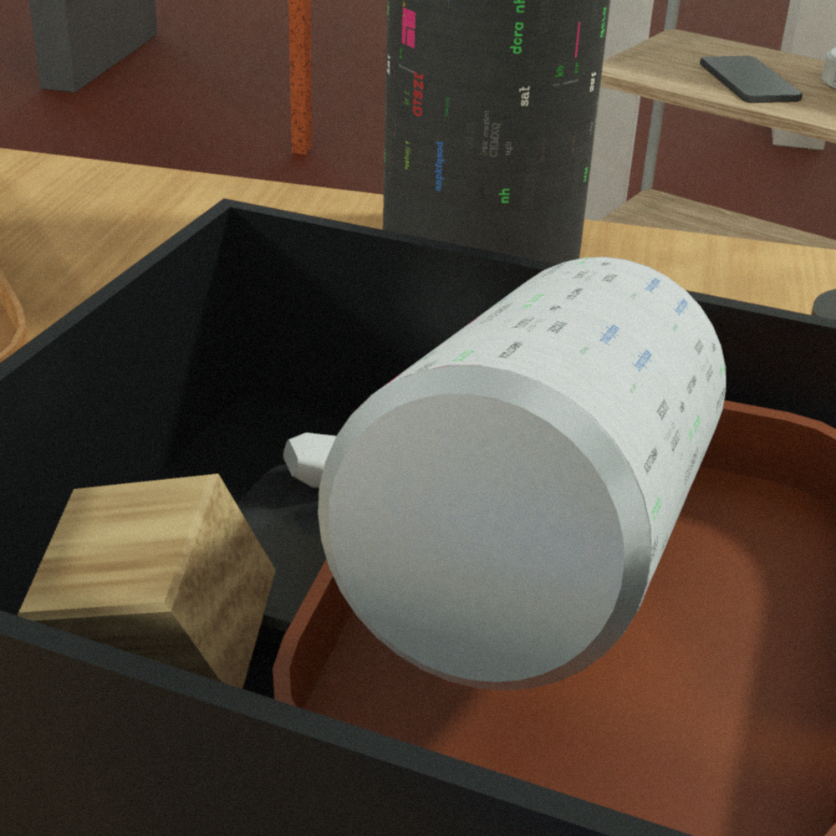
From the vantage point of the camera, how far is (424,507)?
9.20 inches

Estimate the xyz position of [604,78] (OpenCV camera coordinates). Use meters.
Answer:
(0.215, -0.393, 1.435)

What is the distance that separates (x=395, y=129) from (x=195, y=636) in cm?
28.2

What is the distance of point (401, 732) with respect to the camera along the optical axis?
288 millimetres

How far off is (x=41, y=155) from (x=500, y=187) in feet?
0.881

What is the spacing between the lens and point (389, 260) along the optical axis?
39.3 cm

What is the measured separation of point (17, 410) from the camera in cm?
32.0

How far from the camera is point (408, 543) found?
237mm

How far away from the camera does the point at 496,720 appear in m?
0.290

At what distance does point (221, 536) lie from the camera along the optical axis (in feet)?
0.975

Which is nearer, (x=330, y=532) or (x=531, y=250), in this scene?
(x=330, y=532)

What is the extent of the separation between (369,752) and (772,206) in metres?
2.813

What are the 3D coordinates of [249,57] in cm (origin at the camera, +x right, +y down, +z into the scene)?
(-49.4, -105.8, 364.1)

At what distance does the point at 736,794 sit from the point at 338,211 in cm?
37.9

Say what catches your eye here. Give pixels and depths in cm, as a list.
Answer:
- cube (157,575): 27.8 cm

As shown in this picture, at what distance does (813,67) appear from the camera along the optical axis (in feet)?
4.890

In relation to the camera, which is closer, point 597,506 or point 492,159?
point 597,506

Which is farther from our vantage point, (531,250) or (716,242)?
(716,242)
